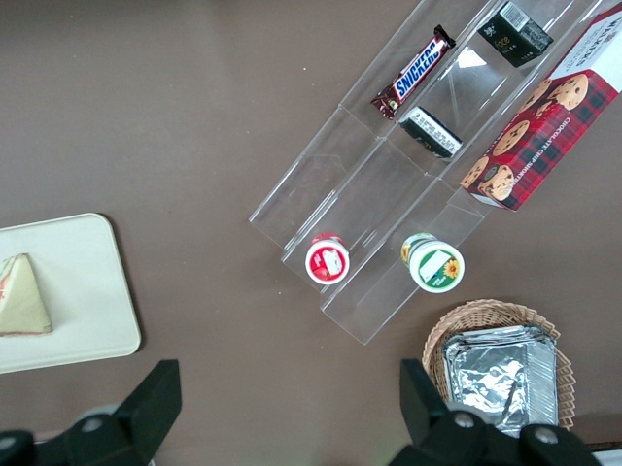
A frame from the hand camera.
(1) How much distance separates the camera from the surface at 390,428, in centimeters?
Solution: about 68.9 cm
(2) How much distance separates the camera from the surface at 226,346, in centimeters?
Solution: about 67.4 cm
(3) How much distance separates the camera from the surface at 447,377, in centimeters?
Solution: about 60.8 cm
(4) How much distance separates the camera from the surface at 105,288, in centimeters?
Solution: about 66.8 cm
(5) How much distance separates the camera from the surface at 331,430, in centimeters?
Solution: about 69.1 cm
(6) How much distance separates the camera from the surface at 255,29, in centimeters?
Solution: about 57.9 cm
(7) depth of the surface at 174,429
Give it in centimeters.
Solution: about 71.1 cm
